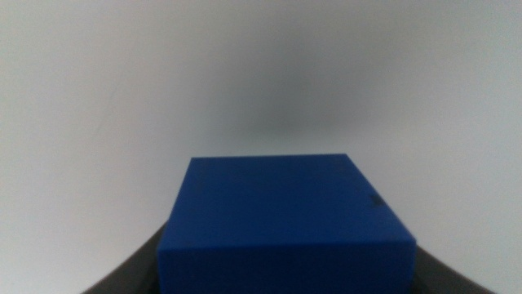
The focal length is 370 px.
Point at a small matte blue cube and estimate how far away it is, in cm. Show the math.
Pixel: (283, 225)
Edges: (166, 224), (401, 224)
Apparent span = 401 - 166 = 235 px
True span ≈ 5.4 cm
Depth = focal length · true span / apparent span = 370 · 5.4 / 235 = 8.5 cm
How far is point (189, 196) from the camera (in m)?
0.100
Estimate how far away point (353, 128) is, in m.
0.165
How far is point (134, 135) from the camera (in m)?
0.159
